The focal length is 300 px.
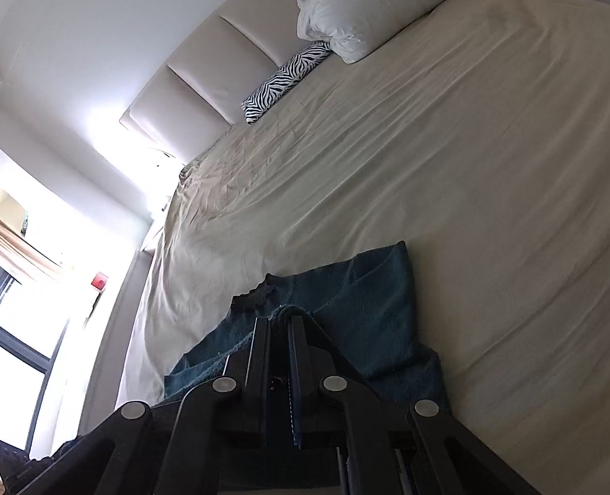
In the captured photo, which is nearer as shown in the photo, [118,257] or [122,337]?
[122,337]

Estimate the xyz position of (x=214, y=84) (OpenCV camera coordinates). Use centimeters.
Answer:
(-51.7, -96.4, 151.2)

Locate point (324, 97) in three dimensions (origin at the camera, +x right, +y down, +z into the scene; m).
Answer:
(0.071, -0.510, 0.925)

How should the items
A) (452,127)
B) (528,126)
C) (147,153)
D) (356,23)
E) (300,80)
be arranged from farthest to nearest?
1. (147,153)
2. (300,80)
3. (356,23)
4. (452,127)
5. (528,126)

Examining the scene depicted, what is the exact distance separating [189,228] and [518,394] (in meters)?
1.09

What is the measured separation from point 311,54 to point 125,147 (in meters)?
1.47

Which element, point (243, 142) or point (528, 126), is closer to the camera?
point (528, 126)

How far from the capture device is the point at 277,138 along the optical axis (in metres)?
0.99

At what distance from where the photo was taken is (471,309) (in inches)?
10.96

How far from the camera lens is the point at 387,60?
2.467 ft

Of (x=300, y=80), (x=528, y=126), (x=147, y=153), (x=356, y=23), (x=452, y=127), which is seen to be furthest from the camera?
(x=147, y=153)

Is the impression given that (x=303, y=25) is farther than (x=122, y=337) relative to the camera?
No

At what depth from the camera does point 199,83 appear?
1.50 m

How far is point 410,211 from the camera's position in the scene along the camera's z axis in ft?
1.30

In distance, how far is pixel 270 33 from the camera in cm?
135.1

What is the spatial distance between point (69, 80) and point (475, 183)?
242.3 centimetres

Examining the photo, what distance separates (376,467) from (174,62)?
1.94 meters

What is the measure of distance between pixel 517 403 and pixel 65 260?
2854 millimetres

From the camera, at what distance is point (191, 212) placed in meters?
1.19

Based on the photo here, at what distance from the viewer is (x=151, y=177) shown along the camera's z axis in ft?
6.63

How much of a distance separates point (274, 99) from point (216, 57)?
516mm

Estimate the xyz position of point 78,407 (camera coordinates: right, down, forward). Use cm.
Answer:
(-121.8, 88.7, 110.1)

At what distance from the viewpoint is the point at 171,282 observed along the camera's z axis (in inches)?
34.34
